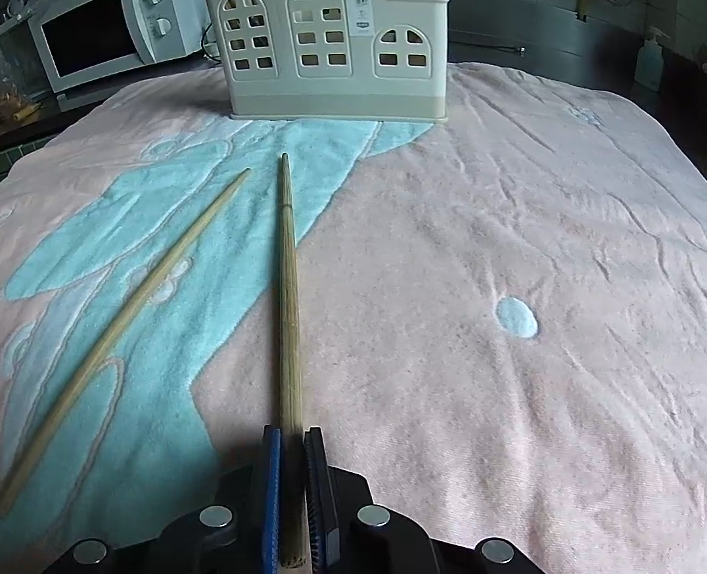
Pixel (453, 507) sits 0.11 m from the camera.
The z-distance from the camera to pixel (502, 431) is 0.13 m.
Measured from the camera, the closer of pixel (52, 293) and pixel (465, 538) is pixel (465, 538).
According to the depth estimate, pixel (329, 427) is 0.13 m from the camera.
